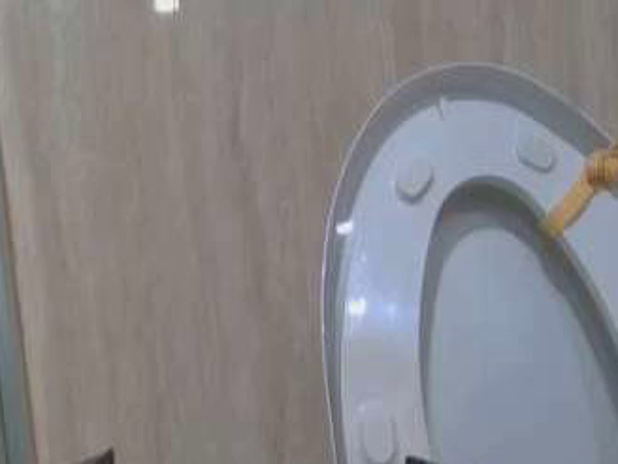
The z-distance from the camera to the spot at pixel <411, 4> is 38.3 in.
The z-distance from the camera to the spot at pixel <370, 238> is 25.7 in.
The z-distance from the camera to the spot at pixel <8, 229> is 34.0 in.
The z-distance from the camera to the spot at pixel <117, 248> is 34.8 in.
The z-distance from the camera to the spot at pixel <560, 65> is 39.6 in.
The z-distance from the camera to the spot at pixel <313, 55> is 37.3 in.
